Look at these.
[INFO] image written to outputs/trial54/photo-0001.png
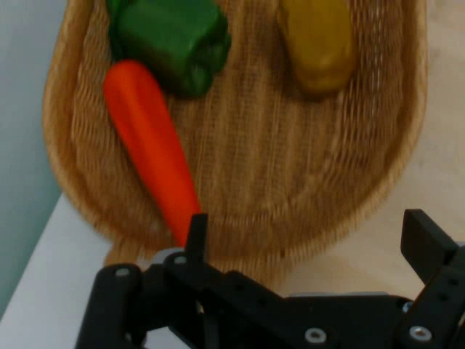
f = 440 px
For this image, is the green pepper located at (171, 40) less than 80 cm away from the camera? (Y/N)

Y

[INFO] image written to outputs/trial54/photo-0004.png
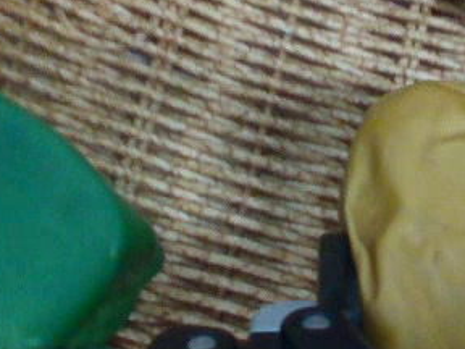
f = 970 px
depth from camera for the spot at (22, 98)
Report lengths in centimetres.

24.8

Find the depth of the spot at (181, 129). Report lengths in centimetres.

24.6

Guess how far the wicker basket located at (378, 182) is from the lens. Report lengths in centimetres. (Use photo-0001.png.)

29.7

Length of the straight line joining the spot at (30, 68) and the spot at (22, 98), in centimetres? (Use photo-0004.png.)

0.8

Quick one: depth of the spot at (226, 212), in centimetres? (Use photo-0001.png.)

34.2

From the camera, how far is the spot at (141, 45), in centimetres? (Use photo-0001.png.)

34.0

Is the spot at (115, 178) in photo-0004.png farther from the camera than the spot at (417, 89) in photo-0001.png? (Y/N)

N

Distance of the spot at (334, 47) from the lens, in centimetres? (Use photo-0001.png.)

32.2

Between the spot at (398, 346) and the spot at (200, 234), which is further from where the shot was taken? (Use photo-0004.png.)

spot at (200, 234)

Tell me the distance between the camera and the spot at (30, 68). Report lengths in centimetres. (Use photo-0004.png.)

24.9

